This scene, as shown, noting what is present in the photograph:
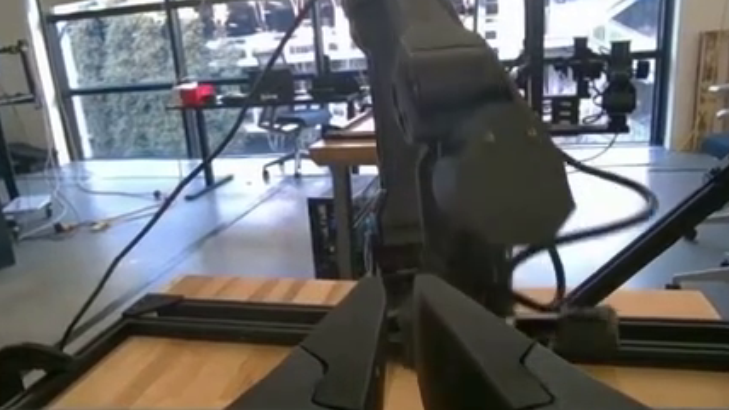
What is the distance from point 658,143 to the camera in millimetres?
4191

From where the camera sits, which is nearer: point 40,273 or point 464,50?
point 464,50

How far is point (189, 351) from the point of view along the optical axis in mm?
672

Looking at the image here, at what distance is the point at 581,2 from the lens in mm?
4007

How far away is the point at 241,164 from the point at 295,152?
61.7 cm

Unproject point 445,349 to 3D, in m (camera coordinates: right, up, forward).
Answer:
(0.012, -0.021, 0.081)

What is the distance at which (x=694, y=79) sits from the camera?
397.7 centimetres

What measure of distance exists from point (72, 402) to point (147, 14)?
4.69 m

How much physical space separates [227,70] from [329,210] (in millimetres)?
2577

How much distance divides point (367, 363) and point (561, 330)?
57.1 centimetres

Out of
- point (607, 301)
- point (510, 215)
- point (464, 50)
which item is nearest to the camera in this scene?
point (510, 215)

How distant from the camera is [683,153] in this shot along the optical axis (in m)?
4.10

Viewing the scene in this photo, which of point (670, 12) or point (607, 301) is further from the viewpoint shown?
point (670, 12)

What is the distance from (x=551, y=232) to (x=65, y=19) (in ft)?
18.27

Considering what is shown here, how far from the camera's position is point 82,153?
5.17 metres

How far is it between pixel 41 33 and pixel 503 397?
5.89 m

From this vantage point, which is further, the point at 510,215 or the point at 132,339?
the point at 132,339

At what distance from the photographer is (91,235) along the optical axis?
3856mm

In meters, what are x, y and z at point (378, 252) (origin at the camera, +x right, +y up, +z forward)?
(0.015, -0.051, 0.589)

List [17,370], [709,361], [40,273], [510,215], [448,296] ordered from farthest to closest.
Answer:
[40,273] > [17,370] > [709,361] > [510,215] > [448,296]

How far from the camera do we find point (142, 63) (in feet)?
15.61

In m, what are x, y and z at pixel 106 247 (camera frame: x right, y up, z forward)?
(-1.705, -0.281, 3.598)

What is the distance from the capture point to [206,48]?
179.96 inches
